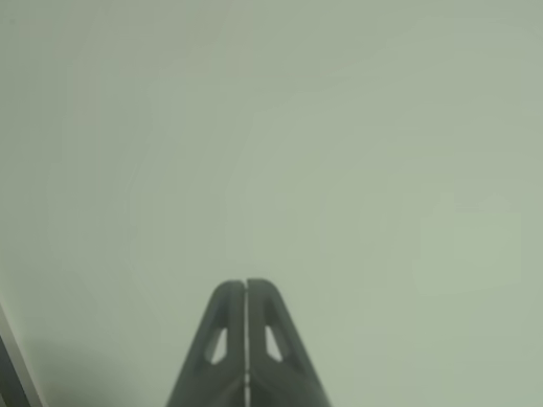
- Is the point at (256, 13) less than 59 inches from the camera? Answer yes or no.
- Yes.
- Depth estimate for the point at (366, 364), please. (Unit: inches)
- 33.5 inches.
- How far does the point at (155, 126) lie from the point of view of this shot (inches)?
- 26.6 inches.
- At what distance from the camera does the point at (317, 147) appear (inches)?
- 27.0 inches.
- Depth reading at the point at (132, 148) (inches)?
- 27.1 inches.
- Tell me the distance between the camera and the point at (367, 244). (Unit: inches)
- 29.6 inches.
